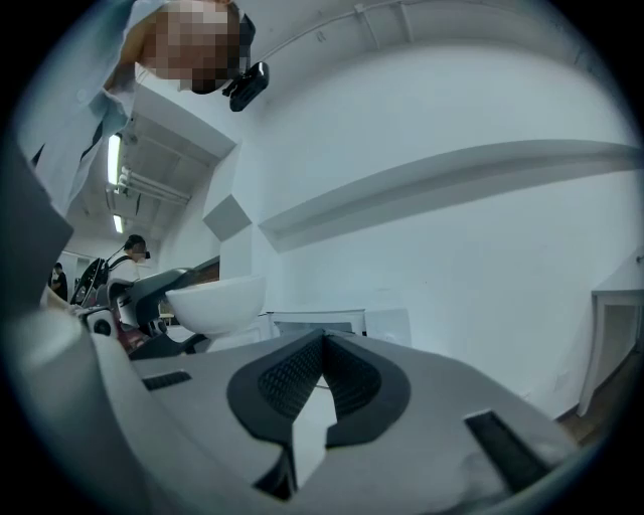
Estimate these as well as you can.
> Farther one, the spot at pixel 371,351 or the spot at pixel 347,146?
The spot at pixel 347,146
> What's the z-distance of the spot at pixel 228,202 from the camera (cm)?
74.0 cm
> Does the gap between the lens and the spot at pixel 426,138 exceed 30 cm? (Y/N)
Y
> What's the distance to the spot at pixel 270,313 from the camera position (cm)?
48.5 cm
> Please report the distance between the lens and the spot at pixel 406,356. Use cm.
6.5 cm
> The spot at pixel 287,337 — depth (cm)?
9.4 cm
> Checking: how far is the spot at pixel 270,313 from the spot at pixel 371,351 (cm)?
48.2 cm
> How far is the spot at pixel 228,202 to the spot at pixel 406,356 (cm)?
94.6 cm
